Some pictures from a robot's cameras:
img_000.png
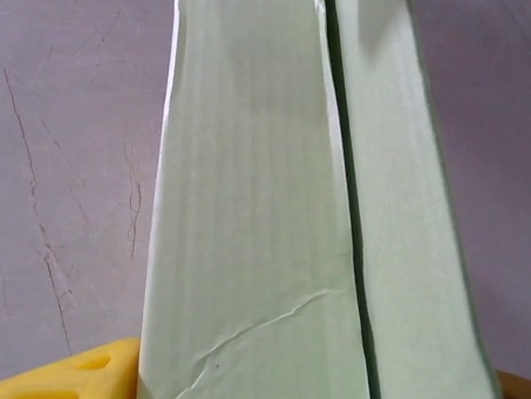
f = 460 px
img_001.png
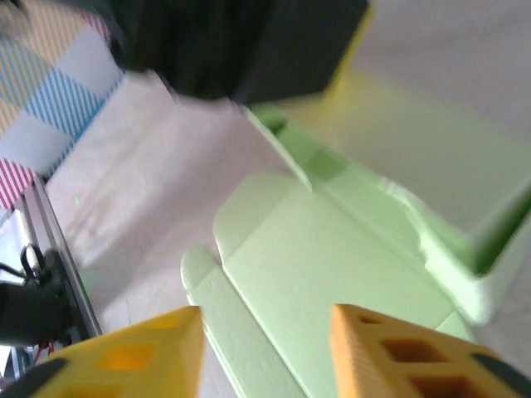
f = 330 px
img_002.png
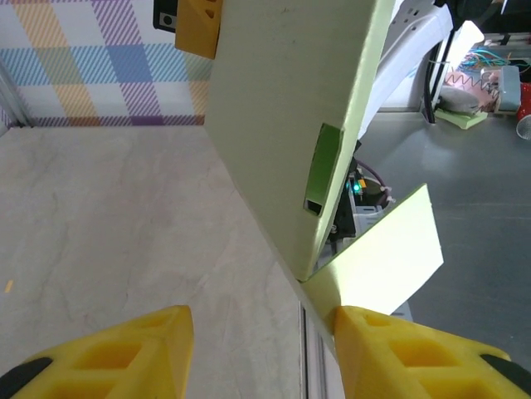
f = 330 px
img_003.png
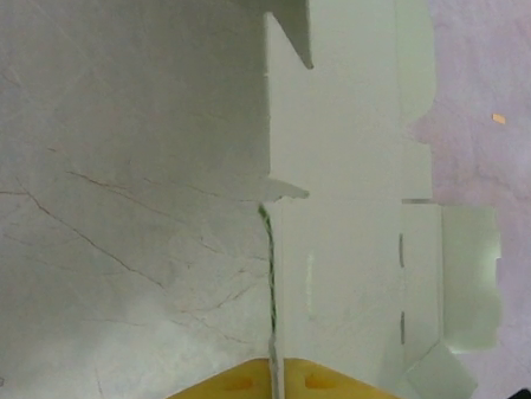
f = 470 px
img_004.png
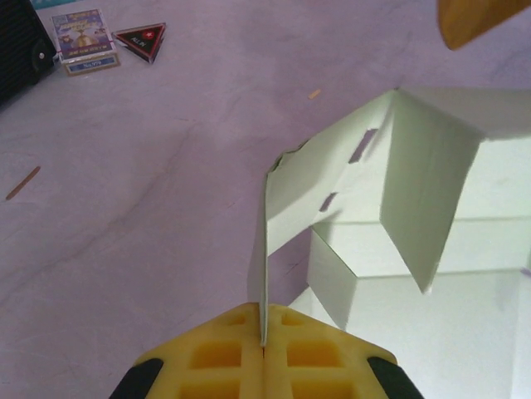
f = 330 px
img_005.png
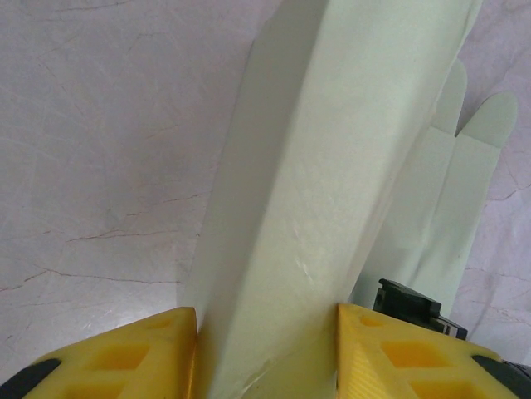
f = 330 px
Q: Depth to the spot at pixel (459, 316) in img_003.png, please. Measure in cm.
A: 29.9
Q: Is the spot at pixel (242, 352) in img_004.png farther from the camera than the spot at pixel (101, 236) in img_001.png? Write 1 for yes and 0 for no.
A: 0
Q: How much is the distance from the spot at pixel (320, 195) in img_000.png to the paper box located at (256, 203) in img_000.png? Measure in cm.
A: 1.2
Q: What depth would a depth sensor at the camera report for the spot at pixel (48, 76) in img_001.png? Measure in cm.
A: 52.0
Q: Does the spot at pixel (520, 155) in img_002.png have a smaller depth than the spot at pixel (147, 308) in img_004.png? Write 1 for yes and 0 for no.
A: 0
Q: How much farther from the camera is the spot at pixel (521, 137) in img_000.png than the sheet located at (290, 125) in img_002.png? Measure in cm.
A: 18.8
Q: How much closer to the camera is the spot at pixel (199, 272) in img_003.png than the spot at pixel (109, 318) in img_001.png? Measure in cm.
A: 13.3
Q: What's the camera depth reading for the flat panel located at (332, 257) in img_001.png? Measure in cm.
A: 22.5
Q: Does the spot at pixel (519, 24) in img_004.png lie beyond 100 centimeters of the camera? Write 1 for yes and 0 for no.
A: 0
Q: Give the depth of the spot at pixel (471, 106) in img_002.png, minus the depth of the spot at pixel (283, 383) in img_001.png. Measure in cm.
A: 48.4
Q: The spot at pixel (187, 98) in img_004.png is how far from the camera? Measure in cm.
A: 36.3
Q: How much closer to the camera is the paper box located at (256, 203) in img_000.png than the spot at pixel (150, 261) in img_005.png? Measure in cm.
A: 7.1
